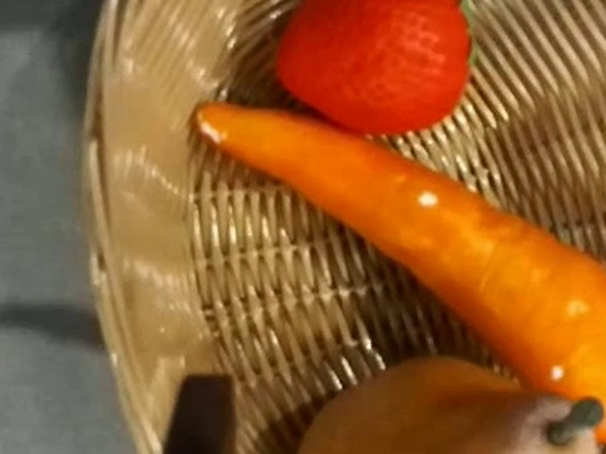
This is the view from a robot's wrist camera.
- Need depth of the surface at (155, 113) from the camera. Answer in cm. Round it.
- 26 cm
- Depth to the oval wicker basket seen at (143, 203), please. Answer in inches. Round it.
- 10 in
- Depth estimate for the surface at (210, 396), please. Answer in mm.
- 145 mm
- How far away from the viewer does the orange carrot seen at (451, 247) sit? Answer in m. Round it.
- 0.27 m
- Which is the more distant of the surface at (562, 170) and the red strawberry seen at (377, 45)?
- the surface at (562, 170)
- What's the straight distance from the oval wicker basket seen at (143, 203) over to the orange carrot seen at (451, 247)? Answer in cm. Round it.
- 8 cm
